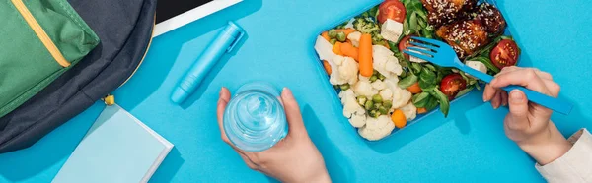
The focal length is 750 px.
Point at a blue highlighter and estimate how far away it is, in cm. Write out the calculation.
Pixel: (207, 61)
Edge pixels: (173, 101), (238, 26)
Apparent size = √((238 - 173)² + (101 - 26)²) = 99 px
Actual size ≈ 10.7 cm
Distance = focal length × actual size / apparent size = 750 × 10.7 / 99 = 81.1 cm
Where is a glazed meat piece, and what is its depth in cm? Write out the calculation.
Pixel: (465, 36)
Edge pixels: (436, 33), (489, 39)
Apparent size = √((489 - 436)² + (39 - 33)²) = 53 px
Actual size ≈ 5.5 cm
Distance = focal length × actual size / apparent size = 750 × 5.5 / 53 = 77.8 cm
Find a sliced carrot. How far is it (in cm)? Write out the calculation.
Pixel: (365, 55)
Edge pixels: (365, 33), (366, 76)
Apparent size = √((366 - 365)² + (76 - 33)²) = 43 px
Actual size ≈ 4.4 cm
Distance = focal length × actual size / apparent size = 750 × 4.4 / 43 = 76.7 cm
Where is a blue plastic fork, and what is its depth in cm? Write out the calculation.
Pixel: (451, 59)
Edge pixels: (411, 43), (569, 110)
Apparent size = √((569 - 411)² + (110 - 43)²) = 172 px
Actual size ≈ 17.5 cm
Distance = focal length × actual size / apparent size = 750 × 17.5 / 172 = 76.3 cm
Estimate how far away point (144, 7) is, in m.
0.767
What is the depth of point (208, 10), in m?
0.797
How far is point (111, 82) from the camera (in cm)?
76.5
